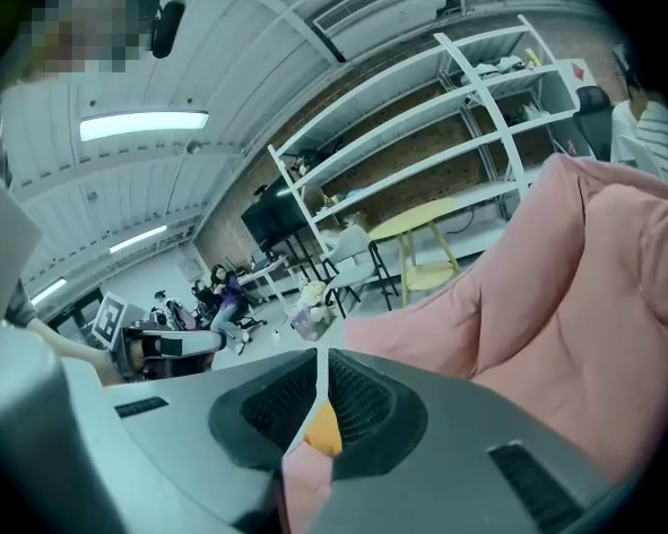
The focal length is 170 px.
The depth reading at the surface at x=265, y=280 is 349 centimeters.
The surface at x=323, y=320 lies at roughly 162 centimeters from the camera.
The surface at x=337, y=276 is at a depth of 157 centimeters.
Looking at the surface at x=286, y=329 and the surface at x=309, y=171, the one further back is the surface at x=286, y=329.
